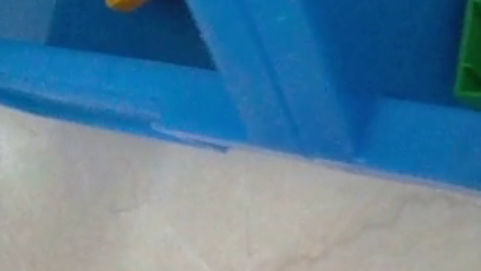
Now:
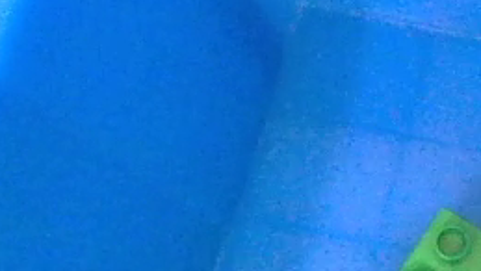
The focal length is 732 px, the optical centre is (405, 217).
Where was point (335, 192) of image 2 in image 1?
out of view
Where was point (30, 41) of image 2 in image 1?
out of view
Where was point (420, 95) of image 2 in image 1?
out of view
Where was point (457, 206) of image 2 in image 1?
out of view
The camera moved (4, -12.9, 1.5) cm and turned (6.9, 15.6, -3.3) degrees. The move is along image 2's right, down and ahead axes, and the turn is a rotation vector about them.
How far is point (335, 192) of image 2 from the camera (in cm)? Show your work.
Same point in image 1: out of view, so can't triangulate
Depth by eye ≈ 20.8 cm
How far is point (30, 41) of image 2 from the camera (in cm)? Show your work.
Same point in image 1: out of view, so can't triangulate
Depth by eye ≈ 10.8 cm
